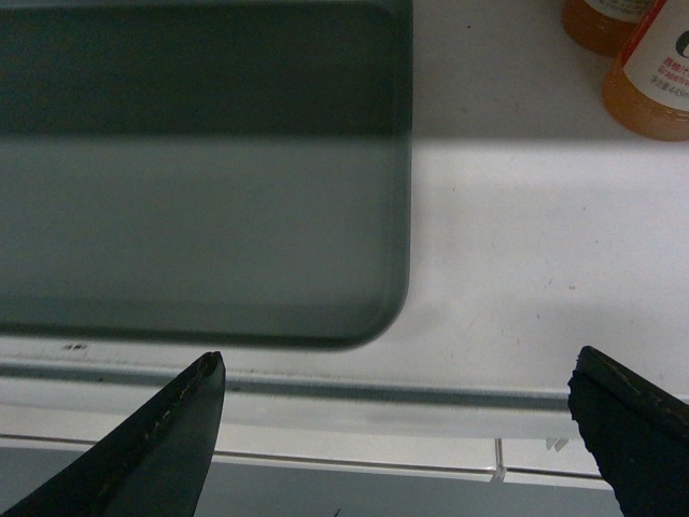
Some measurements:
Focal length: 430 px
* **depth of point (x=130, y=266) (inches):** 8.5
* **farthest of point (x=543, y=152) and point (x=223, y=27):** point (x=223, y=27)
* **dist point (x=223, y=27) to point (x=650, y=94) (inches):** 10.2
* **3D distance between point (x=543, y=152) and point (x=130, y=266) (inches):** 8.8
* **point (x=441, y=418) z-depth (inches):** 7.4
